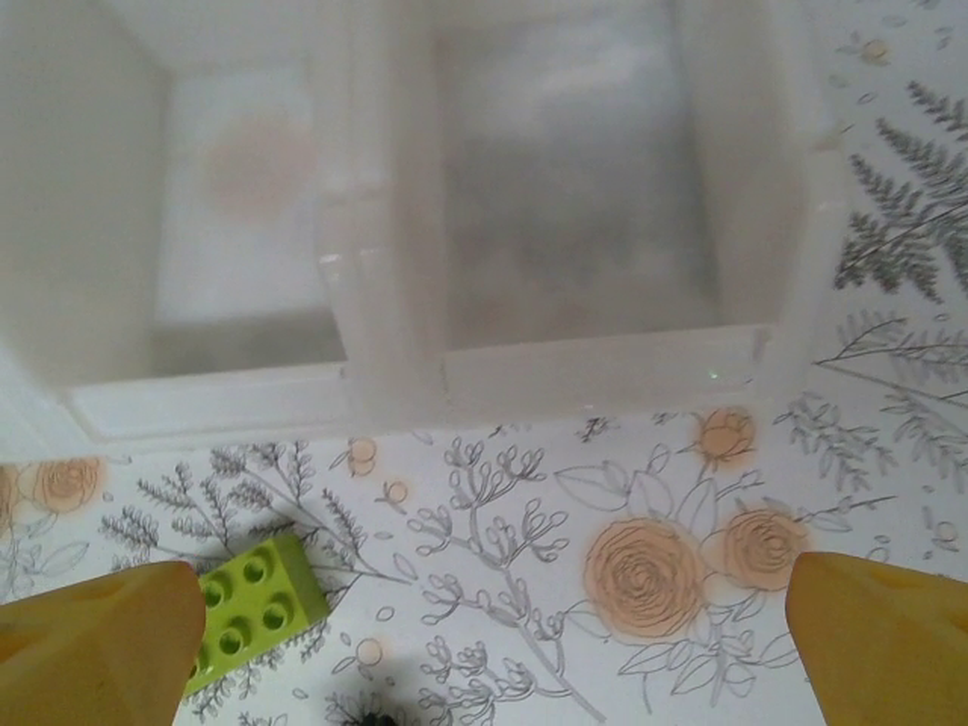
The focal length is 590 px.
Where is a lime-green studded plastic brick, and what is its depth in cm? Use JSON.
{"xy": [263, 596], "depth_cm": 19.1}
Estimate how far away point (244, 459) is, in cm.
22.3
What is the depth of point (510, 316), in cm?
21.9
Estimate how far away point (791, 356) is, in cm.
16.4
